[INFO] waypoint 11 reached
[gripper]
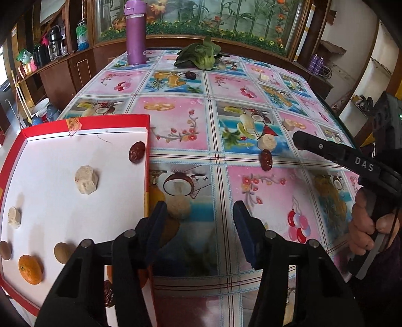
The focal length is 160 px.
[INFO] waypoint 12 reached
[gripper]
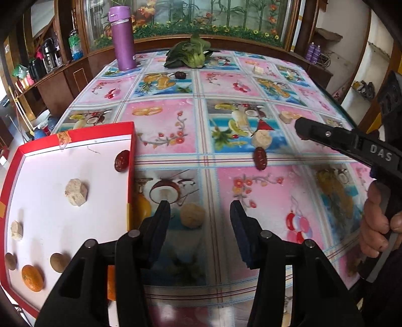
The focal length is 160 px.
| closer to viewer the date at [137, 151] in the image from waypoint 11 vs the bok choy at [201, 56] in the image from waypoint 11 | the date |
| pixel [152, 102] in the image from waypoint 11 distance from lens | 254mm |
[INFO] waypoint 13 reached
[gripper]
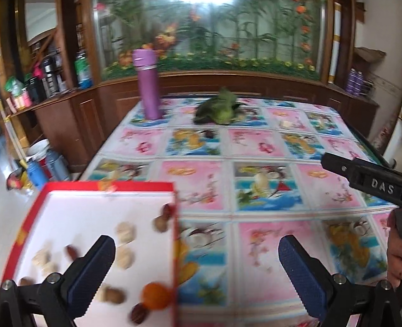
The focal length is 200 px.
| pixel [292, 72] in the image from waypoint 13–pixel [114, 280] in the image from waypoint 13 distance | 1623mm |
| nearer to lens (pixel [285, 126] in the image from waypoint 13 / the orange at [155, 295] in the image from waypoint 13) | the orange at [155, 295] in the image from waypoint 13 |
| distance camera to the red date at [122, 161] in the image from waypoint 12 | 160mm |
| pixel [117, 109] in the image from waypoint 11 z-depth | 234mm |
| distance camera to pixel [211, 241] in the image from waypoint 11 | 137mm |
